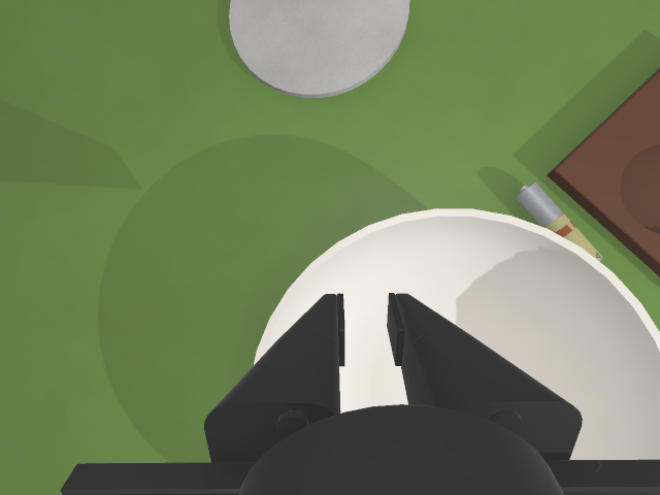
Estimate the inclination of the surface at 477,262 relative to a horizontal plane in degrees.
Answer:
Around 39°.
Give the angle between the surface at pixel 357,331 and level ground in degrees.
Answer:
Around 27°.
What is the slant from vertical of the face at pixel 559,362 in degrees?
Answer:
Around 59°.
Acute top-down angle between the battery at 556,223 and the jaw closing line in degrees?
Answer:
Around 53°.
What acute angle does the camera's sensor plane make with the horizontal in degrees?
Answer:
Around 9°.
